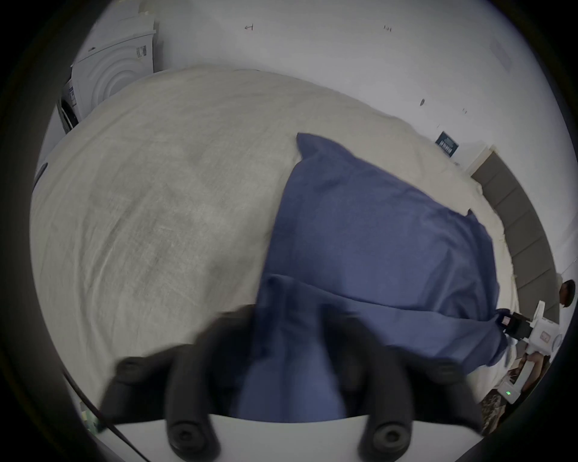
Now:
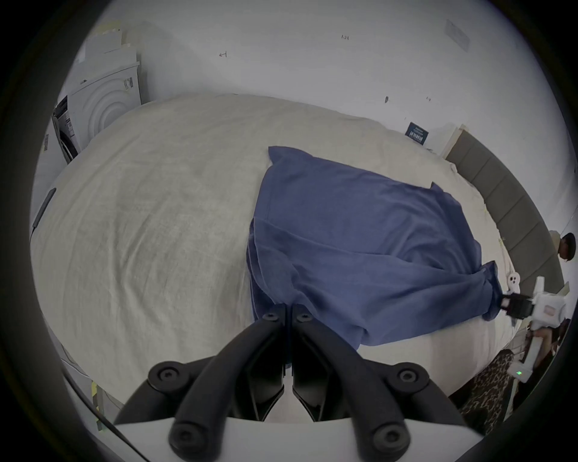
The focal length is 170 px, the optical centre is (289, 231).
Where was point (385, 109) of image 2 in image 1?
[419, 112]
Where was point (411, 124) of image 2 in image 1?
[443, 133]
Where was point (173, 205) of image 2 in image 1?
[152, 208]
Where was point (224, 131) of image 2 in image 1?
[239, 106]
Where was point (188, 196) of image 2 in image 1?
[174, 196]
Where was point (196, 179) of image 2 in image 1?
[189, 169]
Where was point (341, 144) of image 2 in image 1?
[381, 144]
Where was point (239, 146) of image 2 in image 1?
[257, 127]
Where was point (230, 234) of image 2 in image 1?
[230, 272]
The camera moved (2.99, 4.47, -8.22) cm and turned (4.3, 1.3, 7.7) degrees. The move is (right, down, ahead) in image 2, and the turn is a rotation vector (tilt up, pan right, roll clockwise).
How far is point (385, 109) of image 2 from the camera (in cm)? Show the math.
Match in image 1: (419, 112)
Lens distortion: too large to triangulate
Estimated depth ≈ 74.9 cm
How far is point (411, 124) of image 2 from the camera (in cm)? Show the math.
Match in image 1: (443, 133)
Lens distortion: too large to triangulate
Estimated depth ≈ 77.2 cm
